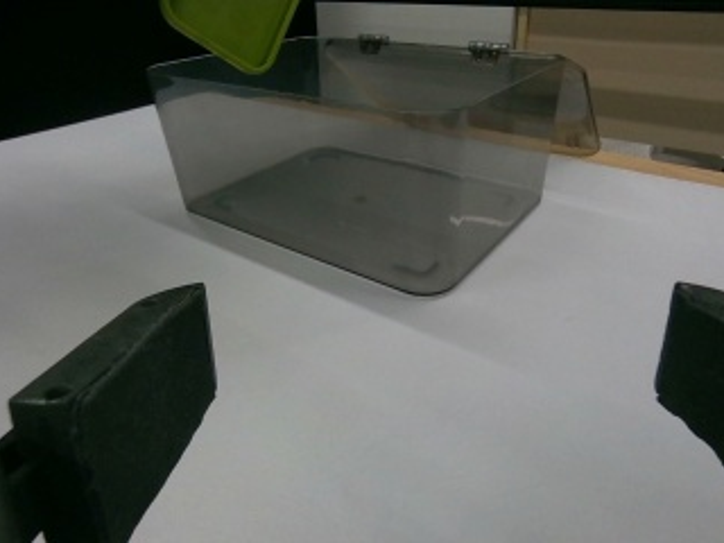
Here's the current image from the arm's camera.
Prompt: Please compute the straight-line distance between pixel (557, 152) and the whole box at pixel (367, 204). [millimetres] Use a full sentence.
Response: The vector from pixel (557, 152) to the whole box at pixel (367, 204) has a length of 257 mm.

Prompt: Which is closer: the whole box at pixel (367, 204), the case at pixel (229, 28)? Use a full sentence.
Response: Depth-wise, of the whole box at pixel (367, 204) and the case at pixel (229, 28), the nearer is the whole box.

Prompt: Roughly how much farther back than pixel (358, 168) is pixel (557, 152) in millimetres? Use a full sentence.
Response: The depth of pixel (557, 152) minus the depth of pixel (358, 168) comes out to 185 mm.

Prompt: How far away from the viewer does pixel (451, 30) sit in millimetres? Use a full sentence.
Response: The camera sees pixel (451, 30) at a depth of 1470 mm.

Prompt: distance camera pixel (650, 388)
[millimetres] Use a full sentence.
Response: Pixel (650, 388) lies at roughly 196 mm from the camera.

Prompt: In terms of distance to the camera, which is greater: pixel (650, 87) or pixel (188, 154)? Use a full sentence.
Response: Of the two, pixel (650, 87) and pixel (188, 154), the farther is pixel (650, 87).

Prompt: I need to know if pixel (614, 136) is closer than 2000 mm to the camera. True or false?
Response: True

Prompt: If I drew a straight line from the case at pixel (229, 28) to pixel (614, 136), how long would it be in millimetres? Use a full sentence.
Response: As the crow flies, the case at pixel (229, 28) to pixel (614, 136) is 1340 mm.

